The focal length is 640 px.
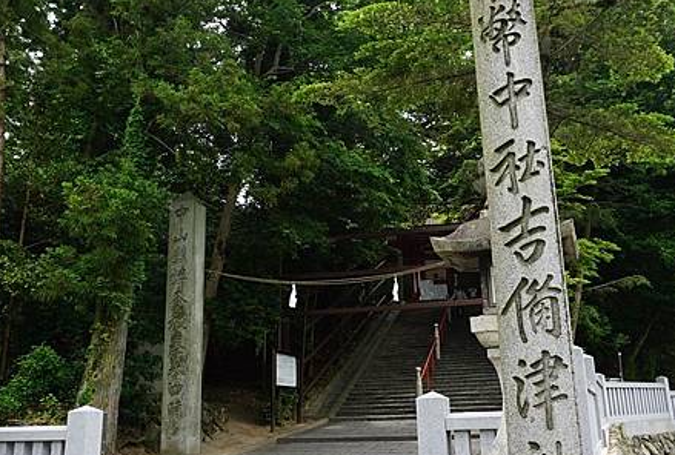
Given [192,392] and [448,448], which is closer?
[448,448]

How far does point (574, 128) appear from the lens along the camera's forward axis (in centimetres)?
769

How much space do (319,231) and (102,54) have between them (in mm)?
5037

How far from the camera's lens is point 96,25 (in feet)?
36.7

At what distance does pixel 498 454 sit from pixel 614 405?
18.5 feet

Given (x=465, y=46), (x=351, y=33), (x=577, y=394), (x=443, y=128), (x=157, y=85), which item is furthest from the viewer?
(x=443, y=128)

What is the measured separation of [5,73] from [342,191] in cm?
648

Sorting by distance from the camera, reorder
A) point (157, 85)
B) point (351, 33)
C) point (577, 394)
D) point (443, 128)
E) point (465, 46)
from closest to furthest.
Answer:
point (577, 394) → point (465, 46) → point (157, 85) → point (351, 33) → point (443, 128)

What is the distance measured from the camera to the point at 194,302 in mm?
10200

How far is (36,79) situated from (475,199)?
389 inches

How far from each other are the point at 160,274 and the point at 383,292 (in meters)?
8.58

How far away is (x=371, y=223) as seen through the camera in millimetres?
14682

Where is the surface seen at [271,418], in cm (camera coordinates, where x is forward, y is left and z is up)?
(1319, 134, -390)

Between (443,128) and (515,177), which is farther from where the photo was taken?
(443,128)

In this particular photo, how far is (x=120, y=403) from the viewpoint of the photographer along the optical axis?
10.9 metres

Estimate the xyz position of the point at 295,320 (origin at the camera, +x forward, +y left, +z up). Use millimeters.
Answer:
(16018, 1020, -2307)

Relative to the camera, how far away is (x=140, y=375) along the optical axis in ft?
37.1

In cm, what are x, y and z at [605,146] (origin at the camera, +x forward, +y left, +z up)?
(781, -333, 100)

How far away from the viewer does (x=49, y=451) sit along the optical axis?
5.00 m

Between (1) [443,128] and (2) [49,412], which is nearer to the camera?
(2) [49,412]

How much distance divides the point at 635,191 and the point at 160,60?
11653 millimetres

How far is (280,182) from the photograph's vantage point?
11.8 meters

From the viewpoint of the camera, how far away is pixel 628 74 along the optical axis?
25.8 feet
